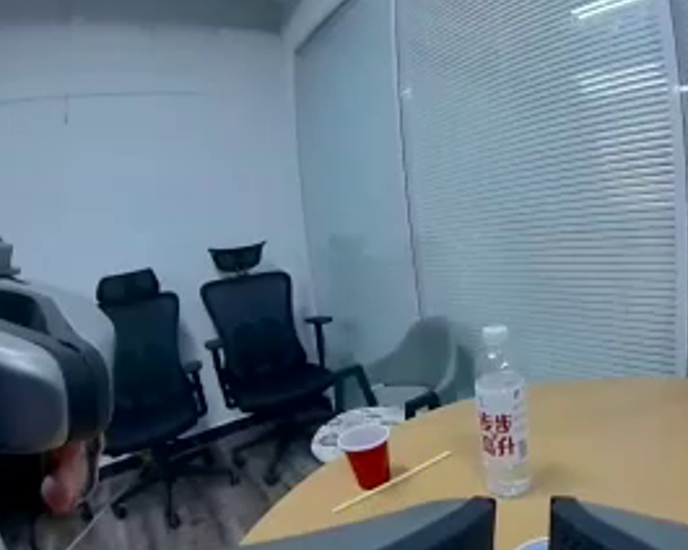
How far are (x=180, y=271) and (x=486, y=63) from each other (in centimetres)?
215.0

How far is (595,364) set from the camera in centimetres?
94.6

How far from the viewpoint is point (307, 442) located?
2.353 metres

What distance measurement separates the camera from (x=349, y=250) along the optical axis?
2.224m

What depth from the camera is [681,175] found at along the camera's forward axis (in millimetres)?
663

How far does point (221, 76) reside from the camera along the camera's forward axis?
8.726 ft

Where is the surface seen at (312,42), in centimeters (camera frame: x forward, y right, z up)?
(239.6, -27.7, 140.7)

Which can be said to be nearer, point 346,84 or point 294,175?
point 346,84

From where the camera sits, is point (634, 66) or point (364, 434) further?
point (634, 66)

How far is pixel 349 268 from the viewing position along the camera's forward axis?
7.416ft

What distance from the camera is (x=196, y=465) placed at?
2.321 metres

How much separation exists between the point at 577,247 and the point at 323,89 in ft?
6.064

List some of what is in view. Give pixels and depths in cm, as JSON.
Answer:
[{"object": "straw", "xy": [395, 478], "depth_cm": 55.7}]

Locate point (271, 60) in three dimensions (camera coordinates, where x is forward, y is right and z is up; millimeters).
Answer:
(2755, -582, 1452)

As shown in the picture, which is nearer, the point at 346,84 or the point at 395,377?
the point at 395,377

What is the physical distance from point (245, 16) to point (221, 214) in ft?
4.486

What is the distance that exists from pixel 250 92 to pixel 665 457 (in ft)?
9.763

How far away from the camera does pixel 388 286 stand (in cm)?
191.5
